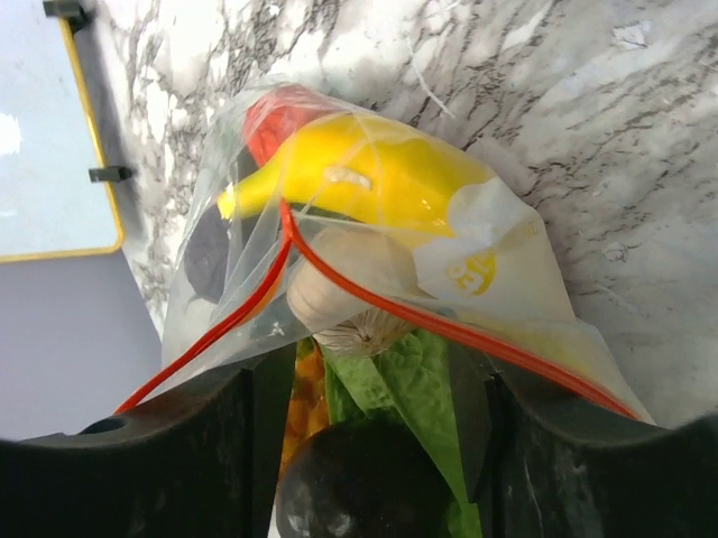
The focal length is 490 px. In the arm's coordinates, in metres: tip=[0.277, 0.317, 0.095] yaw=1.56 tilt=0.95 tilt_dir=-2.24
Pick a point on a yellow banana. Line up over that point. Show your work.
Yellow banana: at (360, 167)
Where the gripper would land: (519, 270)
Gap right in the image ≈ -0.030 m
Gap up in the image ≈ 0.045 m
Image right, in the arm's axes = (cos(yaw), sin(yaw)) = (cos(1.56), sin(1.56)) = (0.011, 1.000)
Image up, in the arm's axes = (-sin(yaw), cos(yaw)) = (-1.000, 0.011)
Move = gap right · image right + gap up · image up = -0.030 · (0.011, 1.000) + 0.045 · (-1.000, 0.011) = (-0.045, -0.030) m
Goal = tip + move = (0.277, 0.317) + (-0.045, -0.030) = (0.232, 0.287) m
Distance to move = √((-0.045)² + (-0.030)²) = 0.054 m
Lined up before moving (within 0.02 m)? 0.054 ≥ 0.02, so no
